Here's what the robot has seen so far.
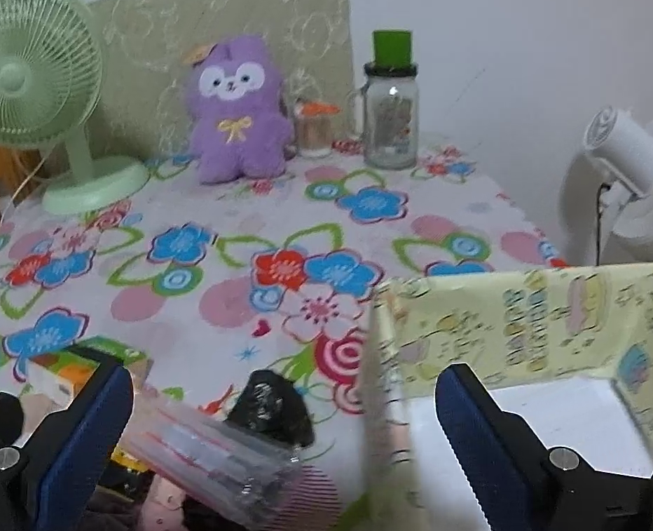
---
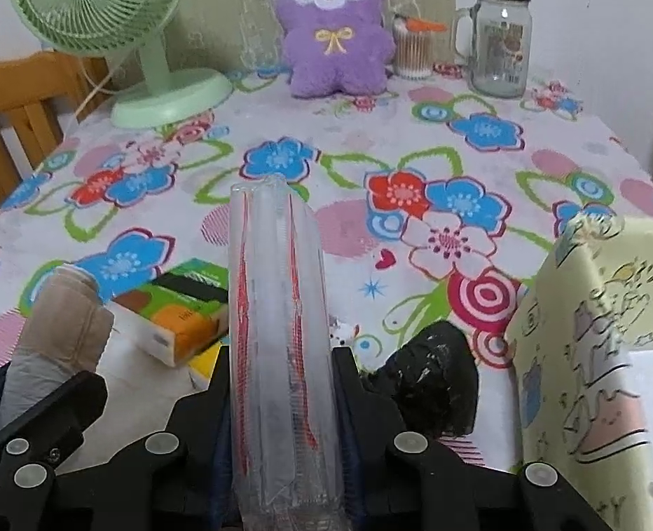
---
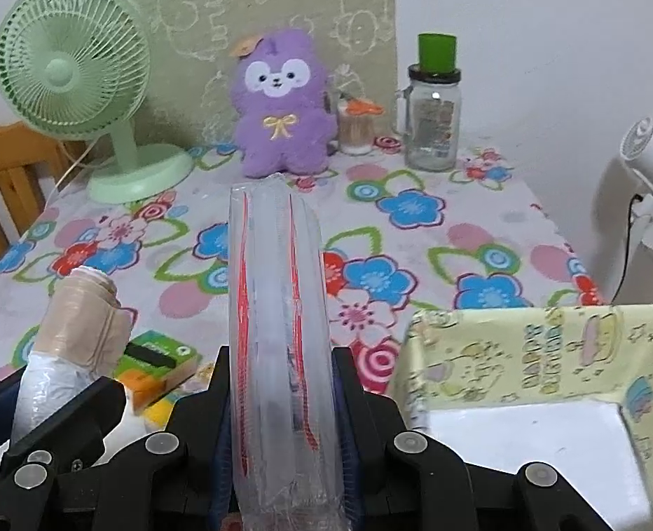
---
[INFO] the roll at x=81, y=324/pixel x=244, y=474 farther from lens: roll at x=81, y=324
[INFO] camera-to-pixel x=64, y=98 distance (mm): 418
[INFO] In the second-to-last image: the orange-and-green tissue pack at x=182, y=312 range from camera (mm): 212
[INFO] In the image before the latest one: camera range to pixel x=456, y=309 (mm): 256
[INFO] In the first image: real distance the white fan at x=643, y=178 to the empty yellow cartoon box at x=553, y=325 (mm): 569
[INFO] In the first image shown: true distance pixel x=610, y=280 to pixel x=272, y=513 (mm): 220
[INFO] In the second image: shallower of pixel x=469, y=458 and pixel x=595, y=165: pixel x=469, y=458
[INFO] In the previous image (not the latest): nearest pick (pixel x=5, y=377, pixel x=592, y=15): pixel x=5, y=377
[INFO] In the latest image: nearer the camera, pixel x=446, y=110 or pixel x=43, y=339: pixel x=43, y=339
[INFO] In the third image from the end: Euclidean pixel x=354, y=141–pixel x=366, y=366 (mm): 524
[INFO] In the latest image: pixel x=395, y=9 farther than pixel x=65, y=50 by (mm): 193
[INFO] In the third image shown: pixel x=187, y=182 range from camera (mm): 592
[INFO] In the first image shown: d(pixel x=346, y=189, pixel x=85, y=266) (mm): 322
